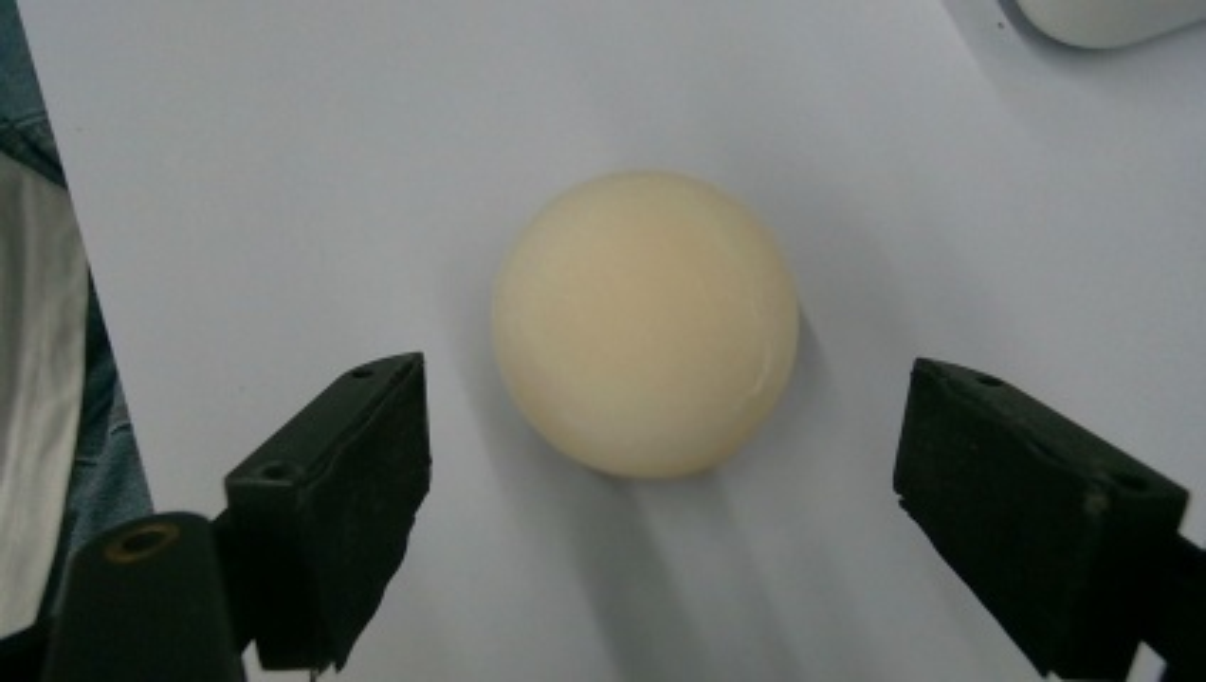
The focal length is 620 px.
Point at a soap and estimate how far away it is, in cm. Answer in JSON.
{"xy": [647, 322], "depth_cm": 12.9}
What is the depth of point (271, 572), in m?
0.063
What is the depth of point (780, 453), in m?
0.153
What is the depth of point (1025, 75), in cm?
17.5
